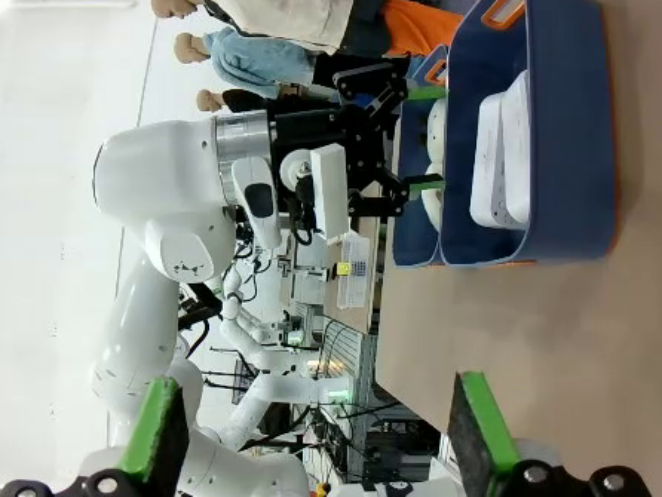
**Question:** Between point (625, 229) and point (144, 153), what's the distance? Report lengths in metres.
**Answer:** 0.42 m

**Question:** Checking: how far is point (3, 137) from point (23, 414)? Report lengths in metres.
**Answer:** Just about 2.41 m.

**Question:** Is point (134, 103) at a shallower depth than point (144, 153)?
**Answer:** no

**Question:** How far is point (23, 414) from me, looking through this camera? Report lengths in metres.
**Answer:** I'd say 3.87 m.

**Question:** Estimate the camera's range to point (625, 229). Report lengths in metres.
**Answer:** 0.41 m.

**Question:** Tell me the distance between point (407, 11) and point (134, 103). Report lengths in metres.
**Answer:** Approximately 3.12 m.

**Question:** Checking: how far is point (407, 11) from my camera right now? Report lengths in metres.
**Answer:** Around 2.03 m.

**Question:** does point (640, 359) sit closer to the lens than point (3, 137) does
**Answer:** yes

